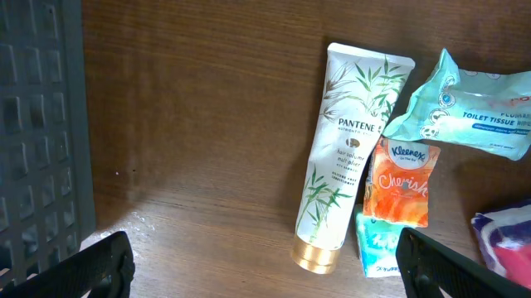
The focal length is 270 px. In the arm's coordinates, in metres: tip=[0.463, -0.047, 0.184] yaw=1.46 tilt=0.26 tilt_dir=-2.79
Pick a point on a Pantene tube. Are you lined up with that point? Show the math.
Pantene tube: at (367, 74)
Spot straight below the gripper: (287, 142)
Error right in the picture ≈ 0.069 m
Error up in the picture ≈ 0.068 m
Picture right, in the arm's axes = (cos(yaw), sin(yaw)) = (cos(1.46), sin(1.46)) = (0.111, 0.994)
Picture up, in the arm's axes = (-sin(yaw), cos(yaw)) = (-0.994, 0.111)
Move = error right · picture right + error up · picture up = 0.069 · (0.111, 0.994) + 0.068 · (-0.994, 0.111) = (-0.060, 0.076) m
New position = tip + move = (0.463, -0.047) + (-0.060, 0.076) = (0.403, 0.029) m
Length of the move = √((-0.060)² + 0.076²) = 0.097 m
Lined up (within 0.02 m)? 0.097 ≥ 0.02, so no
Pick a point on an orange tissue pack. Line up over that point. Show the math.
Orange tissue pack: at (404, 160)
Spot straight below the gripper: (287, 142)
Error right in the picture ≈ 0.105 m
Error up in the picture ≈ -0.006 m
Picture right, in the arm's axes = (cos(yaw), sin(yaw)) = (cos(1.46), sin(1.46)) = (0.111, 0.994)
Picture up, in the arm's axes = (-sin(yaw), cos(yaw)) = (-0.994, 0.111)
Move = error right · picture right + error up · picture up = 0.105 · (0.111, 0.994) + (-0.006) · (-0.994, 0.111) = (0.018, 0.104) m
New position = tip + move = (0.463, -0.047) + (0.018, 0.104) = (0.481, 0.057) m
Length of the move = √(0.018² + 0.104²) = 0.106 m
Lined up before the move (within 0.02 m)? 0.106 ≥ 0.02, so no
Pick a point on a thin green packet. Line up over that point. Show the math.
Thin green packet: at (469, 108)
Spot straight below the gripper: (287, 142)
Error right in the picture ≈ 0.143 m
Error up in the picture ≈ 0.041 m
Picture right, in the arm's axes = (cos(yaw), sin(yaw)) = (cos(1.46), sin(1.46)) = (0.111, 0.994)
Picture up, in the arm's axes = (-sin(yaw), cos(yaw)) = (-0.994, 0.111)
Move = error right · picture right + error up · picture up = 0.143 · (0.111, 0.994) + 0.041 · (-0.994, 0.111) = (-0.025, 0.147) m
New position = tip + move = (0.463, -0.047) + (-0.025, 0.147) = (0.438, 0.100) m
Length of the move = √((-0.025)² + 0.147²) = 0.149 m
Lined up before the move (within 0.02 m)? 0.149 ≥ 0.02, so no
